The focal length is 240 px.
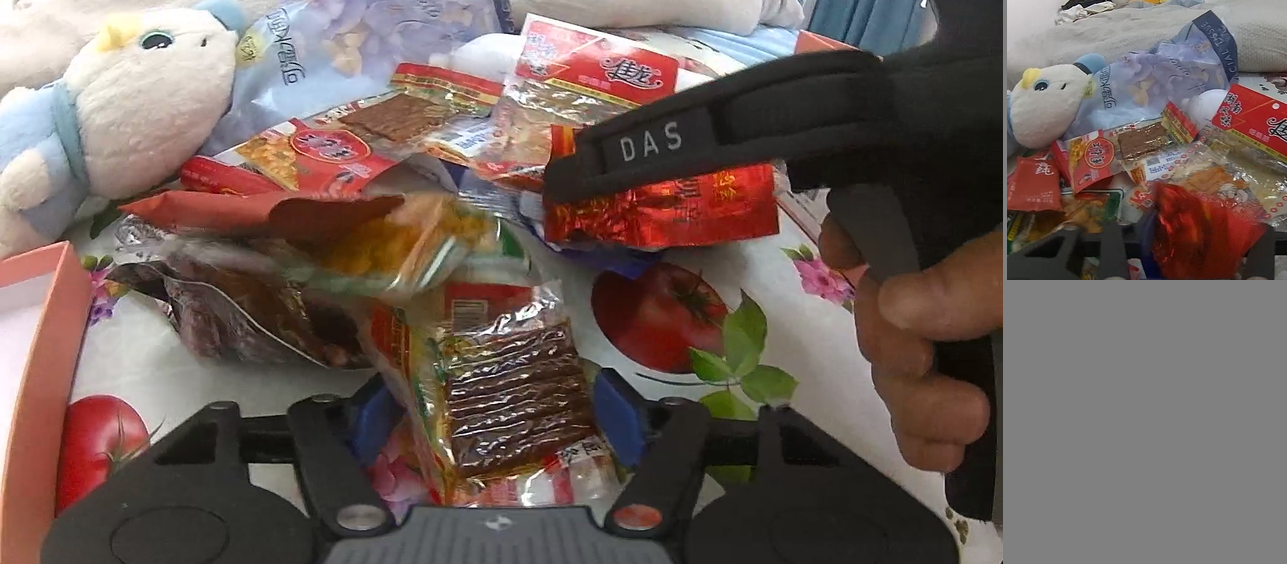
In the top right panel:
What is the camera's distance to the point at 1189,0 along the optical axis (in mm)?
722

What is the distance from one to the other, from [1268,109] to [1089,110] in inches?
8.69

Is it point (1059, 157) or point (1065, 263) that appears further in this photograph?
point (1059, 157)

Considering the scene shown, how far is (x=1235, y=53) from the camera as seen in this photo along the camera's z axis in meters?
0.263

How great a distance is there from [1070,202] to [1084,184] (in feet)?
0.094

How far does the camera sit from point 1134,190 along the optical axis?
208 mm

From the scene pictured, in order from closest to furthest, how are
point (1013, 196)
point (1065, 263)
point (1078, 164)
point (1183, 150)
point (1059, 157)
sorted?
point (1065, 263) < point (1013, 196) < point (1183, 150) < point (1078, 164) < point (1059, 157)

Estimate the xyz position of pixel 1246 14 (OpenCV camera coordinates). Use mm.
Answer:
(195, -266, 427)

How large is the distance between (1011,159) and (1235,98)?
0.336 metres

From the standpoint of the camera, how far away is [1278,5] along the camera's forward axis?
1.516 ft

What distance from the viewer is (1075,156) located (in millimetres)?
272

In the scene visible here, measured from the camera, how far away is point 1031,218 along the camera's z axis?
0.189m

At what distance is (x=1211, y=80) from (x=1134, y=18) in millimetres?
434

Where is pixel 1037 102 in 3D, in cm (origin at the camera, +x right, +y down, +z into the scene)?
(-14.2, -4.9, 29.0)

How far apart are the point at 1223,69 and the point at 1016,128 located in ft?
0.897

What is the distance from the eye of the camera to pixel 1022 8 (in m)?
1.294

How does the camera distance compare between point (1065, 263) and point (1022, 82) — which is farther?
point (1022, 82)

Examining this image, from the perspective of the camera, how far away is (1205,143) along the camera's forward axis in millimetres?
231

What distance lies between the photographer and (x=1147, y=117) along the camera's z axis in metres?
0.311

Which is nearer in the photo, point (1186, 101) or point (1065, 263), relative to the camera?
point (1065, 263)

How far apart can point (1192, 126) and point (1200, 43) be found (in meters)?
0.118

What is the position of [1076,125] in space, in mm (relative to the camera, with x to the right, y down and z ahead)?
(-95, -20, 317)

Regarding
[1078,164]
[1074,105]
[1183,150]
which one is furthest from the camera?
[1074,105]
